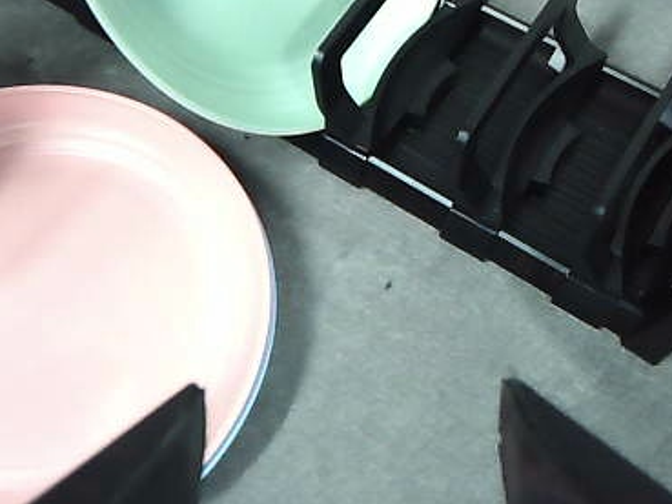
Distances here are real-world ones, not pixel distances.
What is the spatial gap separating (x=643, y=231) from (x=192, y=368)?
7.97 inches

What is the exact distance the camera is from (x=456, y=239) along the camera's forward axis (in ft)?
1.210

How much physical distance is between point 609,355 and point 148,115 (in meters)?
0.227

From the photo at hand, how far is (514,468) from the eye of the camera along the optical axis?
0.360ft

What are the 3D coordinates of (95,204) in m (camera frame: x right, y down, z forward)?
(-0.110, -0.022, 0.377)

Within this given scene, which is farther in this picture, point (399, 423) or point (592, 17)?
point (592, 17)

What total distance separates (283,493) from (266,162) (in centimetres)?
15.2

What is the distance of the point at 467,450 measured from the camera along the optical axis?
0.339m

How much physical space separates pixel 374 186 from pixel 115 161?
0.121 m

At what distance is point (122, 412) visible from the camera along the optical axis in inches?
13.49

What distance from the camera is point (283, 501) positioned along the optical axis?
333 millimetres

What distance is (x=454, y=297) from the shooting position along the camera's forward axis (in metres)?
0.364

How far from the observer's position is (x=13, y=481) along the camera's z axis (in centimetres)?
33.2

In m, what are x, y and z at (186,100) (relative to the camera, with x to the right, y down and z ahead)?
(-0.059, -0.060, 0.323)

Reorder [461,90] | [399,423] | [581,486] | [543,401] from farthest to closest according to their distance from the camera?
[461,90] → [399,423] → [543,401] → [581,486]

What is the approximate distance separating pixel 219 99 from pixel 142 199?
6.8cm

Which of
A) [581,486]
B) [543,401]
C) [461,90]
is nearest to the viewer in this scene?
[581,486]

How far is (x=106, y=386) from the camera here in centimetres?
34.7

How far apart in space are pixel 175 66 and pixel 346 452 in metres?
0.171

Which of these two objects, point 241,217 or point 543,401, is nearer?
point 543,401

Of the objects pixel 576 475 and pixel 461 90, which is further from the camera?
pixel 461 90

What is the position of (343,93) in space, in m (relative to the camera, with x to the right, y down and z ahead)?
(0.003, -0.070, 0.356)

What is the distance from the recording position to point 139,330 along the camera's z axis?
0.356m
